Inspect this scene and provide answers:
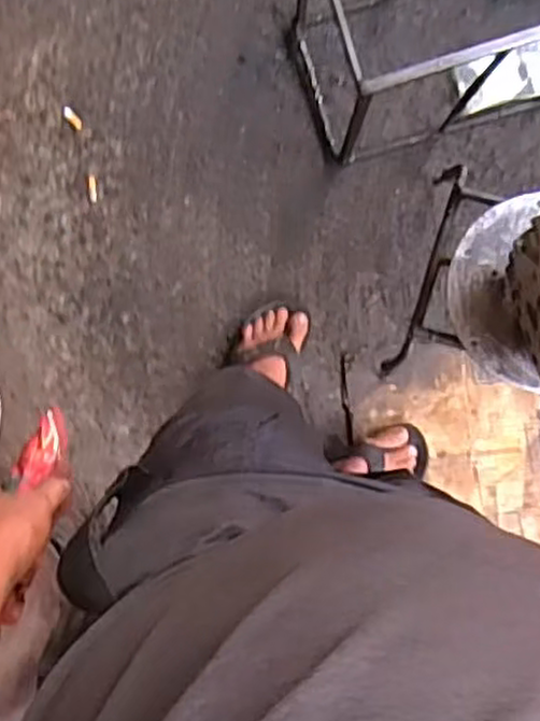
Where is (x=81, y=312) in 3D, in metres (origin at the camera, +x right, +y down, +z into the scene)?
(-0.316, -0.080, 1.279)

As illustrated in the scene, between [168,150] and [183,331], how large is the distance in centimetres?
30.5

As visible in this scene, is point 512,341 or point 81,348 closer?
point 512,341

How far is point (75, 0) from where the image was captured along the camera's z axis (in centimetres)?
125.7

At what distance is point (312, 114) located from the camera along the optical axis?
1242mm

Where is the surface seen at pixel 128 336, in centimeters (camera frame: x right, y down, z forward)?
(-23.5, -4.1, 127.4)

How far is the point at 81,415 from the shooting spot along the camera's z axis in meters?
1.285

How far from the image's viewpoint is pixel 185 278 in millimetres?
1271

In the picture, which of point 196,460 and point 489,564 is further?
point 196,460

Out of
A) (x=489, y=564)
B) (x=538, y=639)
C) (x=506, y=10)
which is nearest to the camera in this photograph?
(x=538, y=639)

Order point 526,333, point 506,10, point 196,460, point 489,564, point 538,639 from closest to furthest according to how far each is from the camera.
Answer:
1. point 538,639
2. point 489,564
3. point 196,460
4. point 526,333
5. point 506,10

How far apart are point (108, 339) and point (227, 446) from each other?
77.1 cm

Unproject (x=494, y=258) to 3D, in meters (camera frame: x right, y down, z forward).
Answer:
(0.266, -0.122, 0.925)

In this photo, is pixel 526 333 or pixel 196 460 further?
pixel 526 333

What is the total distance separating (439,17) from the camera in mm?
1234

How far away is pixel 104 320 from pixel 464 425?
0.605m

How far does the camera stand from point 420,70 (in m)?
0.836

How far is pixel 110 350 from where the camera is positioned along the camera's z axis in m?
1.274

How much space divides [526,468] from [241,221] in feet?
1.960

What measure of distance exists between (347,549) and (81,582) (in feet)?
0.597

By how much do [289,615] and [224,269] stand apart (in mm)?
1027

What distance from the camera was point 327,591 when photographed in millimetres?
276

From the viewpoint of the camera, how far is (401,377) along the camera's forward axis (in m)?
1.248
